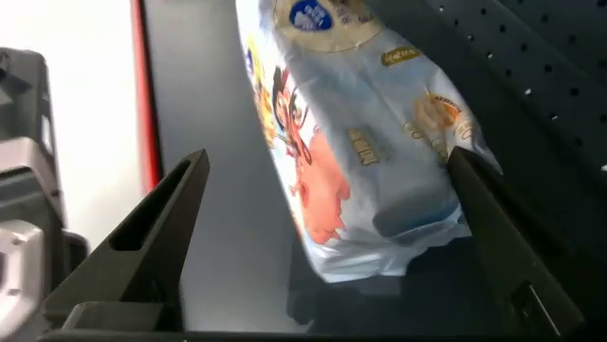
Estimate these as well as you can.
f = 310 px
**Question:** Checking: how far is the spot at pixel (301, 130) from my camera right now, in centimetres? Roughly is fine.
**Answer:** Maybe 12 cm.

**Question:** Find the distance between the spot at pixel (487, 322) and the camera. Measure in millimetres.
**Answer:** 162 mm or so.

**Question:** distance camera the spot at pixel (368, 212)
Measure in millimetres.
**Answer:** 108 mm or so.

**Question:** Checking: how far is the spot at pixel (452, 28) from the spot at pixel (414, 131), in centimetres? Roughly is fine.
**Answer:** Best guess: 23 cm.

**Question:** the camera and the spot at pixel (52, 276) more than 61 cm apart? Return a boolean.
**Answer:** false

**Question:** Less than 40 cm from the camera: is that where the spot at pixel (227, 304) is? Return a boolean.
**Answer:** true

